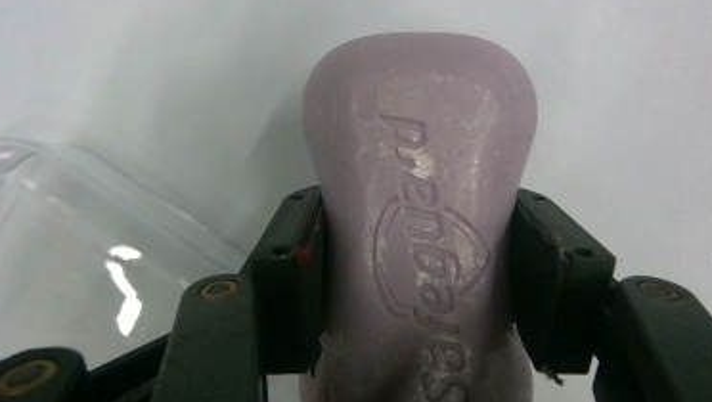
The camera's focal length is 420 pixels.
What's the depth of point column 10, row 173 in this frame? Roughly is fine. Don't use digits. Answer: Fourteen centimetres
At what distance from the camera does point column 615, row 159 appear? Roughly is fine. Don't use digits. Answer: Thirteen centimetres
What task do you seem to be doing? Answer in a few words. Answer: Gripping a bar of soap
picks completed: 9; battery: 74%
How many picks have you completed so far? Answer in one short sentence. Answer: I have completed 9 picks.
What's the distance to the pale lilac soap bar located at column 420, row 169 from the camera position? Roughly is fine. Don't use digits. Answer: Seven centimetres
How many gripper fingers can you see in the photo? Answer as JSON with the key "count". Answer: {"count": 2}
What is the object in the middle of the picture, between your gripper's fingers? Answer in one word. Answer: Soap
